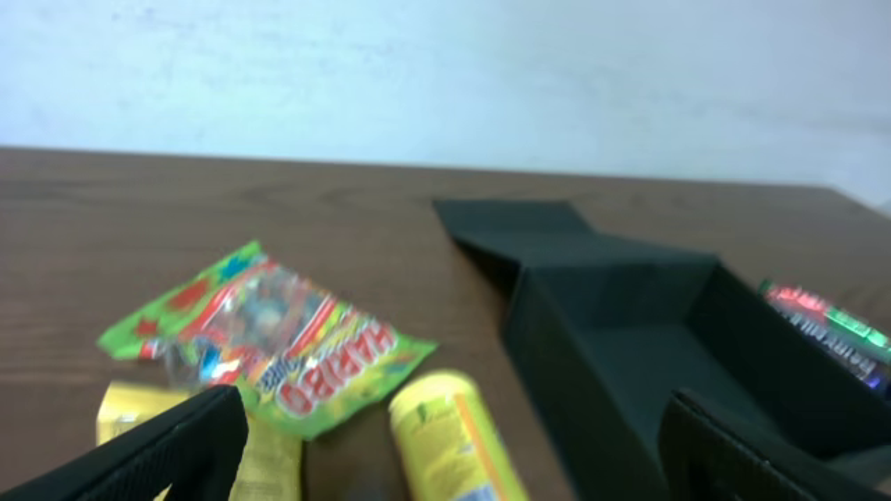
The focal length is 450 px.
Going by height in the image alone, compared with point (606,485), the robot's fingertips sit higher.
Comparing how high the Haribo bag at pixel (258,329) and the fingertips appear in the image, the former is higher.
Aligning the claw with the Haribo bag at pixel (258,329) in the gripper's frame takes 13 centimeters to the left and 12 centimeters down.
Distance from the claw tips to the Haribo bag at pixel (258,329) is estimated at 26 centimeters.
